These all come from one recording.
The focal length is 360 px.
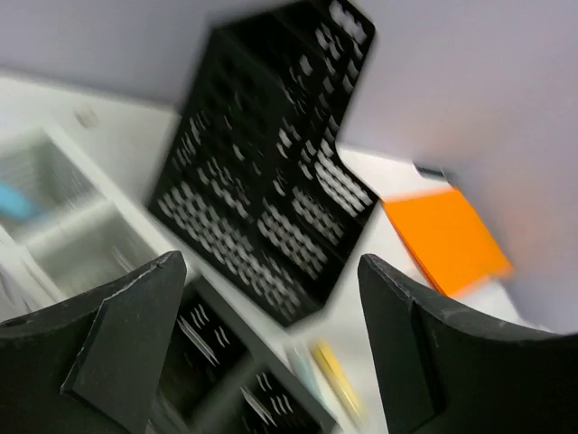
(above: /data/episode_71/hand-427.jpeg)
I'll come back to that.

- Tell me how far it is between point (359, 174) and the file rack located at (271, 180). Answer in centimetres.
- ~43.8 centimetres.
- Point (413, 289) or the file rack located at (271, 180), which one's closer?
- Point (413, 289).
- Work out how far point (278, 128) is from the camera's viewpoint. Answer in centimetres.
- ~29.5 centimetres.
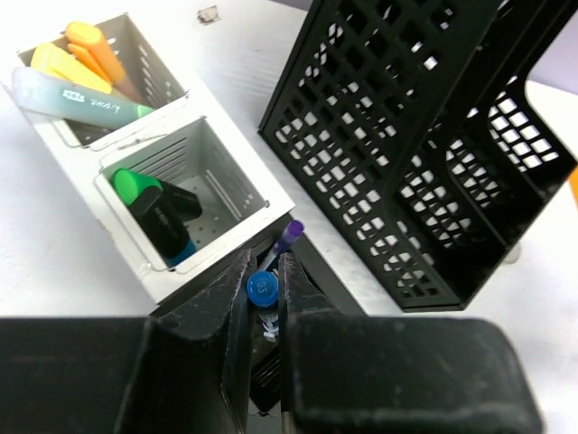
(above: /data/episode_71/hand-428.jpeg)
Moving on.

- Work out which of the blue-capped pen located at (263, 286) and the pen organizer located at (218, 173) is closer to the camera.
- The blue-capped pen.
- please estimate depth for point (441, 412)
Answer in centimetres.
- ~2.9 centimetres.
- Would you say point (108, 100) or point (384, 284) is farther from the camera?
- Point (384, 284).
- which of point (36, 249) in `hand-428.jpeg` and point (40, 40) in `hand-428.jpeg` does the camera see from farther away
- Point (36, 249) in `hand-428.jpeg`.
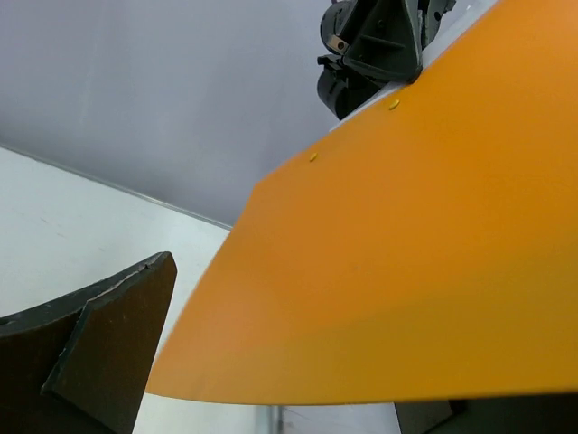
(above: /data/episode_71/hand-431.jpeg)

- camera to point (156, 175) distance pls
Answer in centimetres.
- ~82.8 centimetres.
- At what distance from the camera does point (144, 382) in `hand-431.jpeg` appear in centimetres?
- ~11.8 centimetres.
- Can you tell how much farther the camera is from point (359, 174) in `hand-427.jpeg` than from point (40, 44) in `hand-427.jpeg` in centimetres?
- ~27.8 centimetres.
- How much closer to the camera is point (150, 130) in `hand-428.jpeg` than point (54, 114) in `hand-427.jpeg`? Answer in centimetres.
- 23.8 centimetres.
